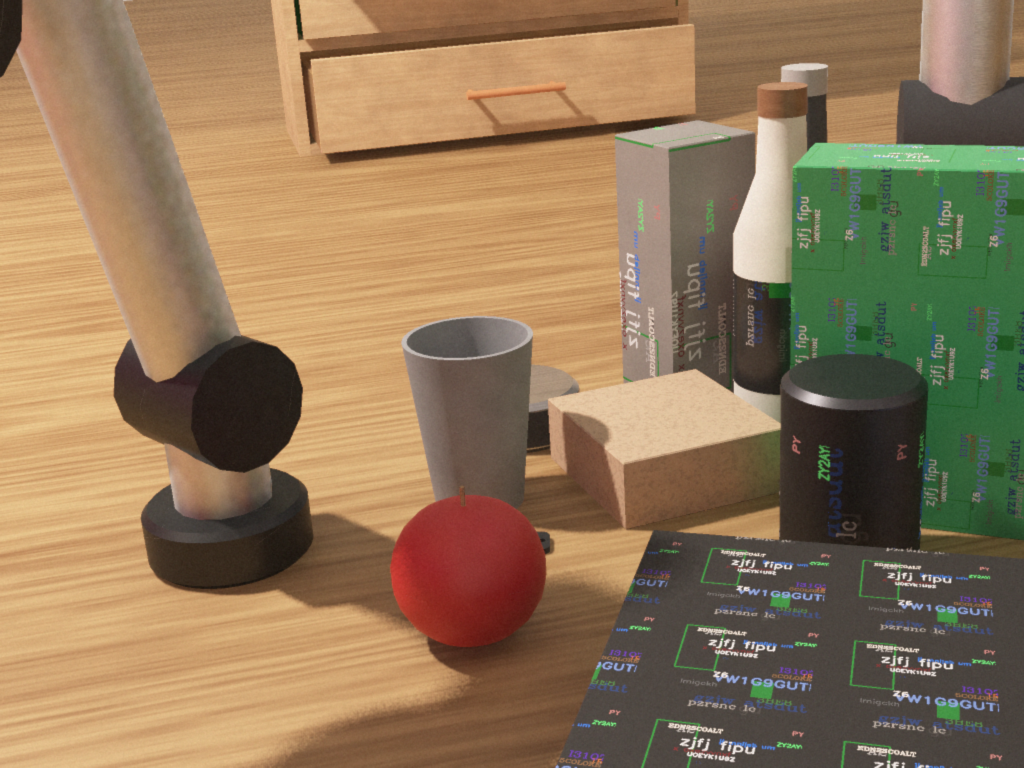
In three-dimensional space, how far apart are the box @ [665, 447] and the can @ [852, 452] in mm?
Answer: 142
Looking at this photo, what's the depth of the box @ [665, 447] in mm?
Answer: 790
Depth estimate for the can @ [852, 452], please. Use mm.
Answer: 673
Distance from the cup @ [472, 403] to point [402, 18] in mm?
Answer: 1210
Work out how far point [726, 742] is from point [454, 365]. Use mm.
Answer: 318
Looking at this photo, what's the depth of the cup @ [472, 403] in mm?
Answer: 777
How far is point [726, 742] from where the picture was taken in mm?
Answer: 507
